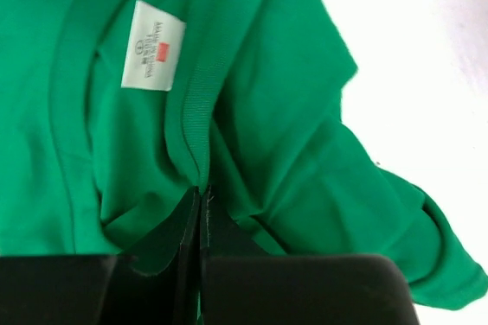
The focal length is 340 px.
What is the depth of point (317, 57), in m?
0.14
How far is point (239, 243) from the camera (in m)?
0.08
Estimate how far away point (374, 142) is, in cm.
16.8
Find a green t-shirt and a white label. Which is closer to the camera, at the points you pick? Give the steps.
Green t-shirt: pixel (88, 159), depth ≈ 18.5 cm
White label: pixel (156, 32), depth ≈ 12.8 cm
Depths: 12.8 < 18.5
Answer: white label
